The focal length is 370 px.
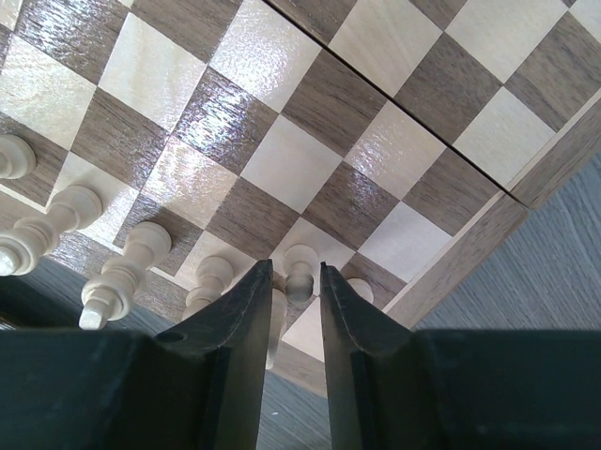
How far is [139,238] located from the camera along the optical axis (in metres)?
0.15

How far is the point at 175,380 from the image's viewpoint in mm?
46

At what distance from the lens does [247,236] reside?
0.531ft

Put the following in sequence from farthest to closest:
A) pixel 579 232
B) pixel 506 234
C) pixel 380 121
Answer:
pixel 579 232 > pixel 506 234 > pixel 380 121

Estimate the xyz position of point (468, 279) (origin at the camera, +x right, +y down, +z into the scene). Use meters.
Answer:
(0.092, 0.030, 0.202)

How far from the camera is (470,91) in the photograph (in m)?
0.14

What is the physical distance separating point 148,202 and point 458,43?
0.442 ft

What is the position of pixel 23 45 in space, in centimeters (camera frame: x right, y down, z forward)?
(-9.8, -6.3, 12.9)

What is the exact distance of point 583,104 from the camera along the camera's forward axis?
0.14 m

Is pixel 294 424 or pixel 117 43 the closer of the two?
pixel 117 43

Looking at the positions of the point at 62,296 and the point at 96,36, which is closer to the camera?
the point at 96,36

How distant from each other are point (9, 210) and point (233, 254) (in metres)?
0.10

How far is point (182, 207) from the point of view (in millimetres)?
156

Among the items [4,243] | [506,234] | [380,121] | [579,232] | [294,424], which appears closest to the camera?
[4,243]

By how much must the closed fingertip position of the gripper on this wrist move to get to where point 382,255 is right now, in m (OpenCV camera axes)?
(0.039, -0.004, 0.016)

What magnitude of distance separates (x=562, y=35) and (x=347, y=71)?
0.250 ft

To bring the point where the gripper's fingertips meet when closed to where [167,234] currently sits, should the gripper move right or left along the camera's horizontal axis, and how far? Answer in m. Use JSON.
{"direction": "left", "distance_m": 0.056}

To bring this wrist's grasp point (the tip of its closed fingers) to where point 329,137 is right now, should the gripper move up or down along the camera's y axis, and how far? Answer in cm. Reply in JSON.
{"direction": "up", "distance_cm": 5.2}

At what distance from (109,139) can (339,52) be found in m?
0.09

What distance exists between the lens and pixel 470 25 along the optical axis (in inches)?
5.00

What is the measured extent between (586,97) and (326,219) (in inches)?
4.30

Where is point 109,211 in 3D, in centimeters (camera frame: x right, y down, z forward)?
(-8.2, -0.6, 15.6)

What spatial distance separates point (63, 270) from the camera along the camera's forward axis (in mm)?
198

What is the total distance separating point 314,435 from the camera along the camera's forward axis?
0.841 ft

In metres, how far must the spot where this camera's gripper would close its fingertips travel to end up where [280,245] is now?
0.02

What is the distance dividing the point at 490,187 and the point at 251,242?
104 millimetres

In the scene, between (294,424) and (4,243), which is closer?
(4,243)
